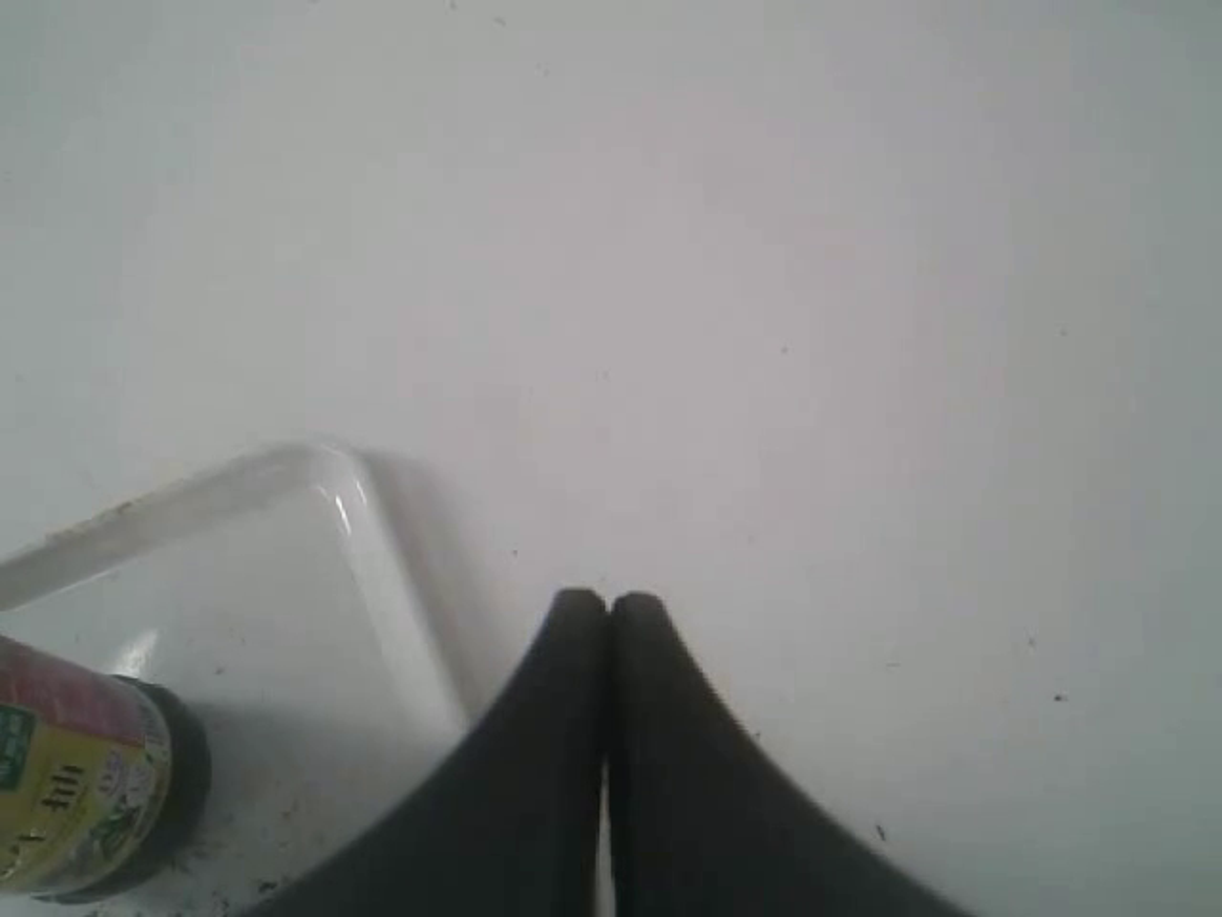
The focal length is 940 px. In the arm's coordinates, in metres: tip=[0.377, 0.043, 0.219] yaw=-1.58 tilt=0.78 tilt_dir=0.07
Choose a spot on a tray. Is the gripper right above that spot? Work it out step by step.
Tray: at (249, 587)
Where the gripper would land: (640, 780)
Offset right in the image ≈ -0.141 m
Offset up in the image ≈ 0.065 m
Image right, in the arm's axes = (cos(yaw), sin(yaw)) = (cos(-1.58), sin(-1.58)) = (-0.009, -1.000)
Image up, in the arm's axes = (-sin(yaw), cos(yaw)) = (1.000, -0.009)
Move = offset right · image right + offset up · image up = -0.141 · (-0.009, -1.000) + 0.065 · (1.000, -0.009) = (0.066, 0.140) m
Goal = tip + move = (0.377, 0.043) + (0.066, 0.140) = (0.443, 0.183) m
Length of the move = √(0.066² + 0.140²) = 0.155 m
Lined up (within 0.02 m)? 0.155 ≥ 0.02, so no
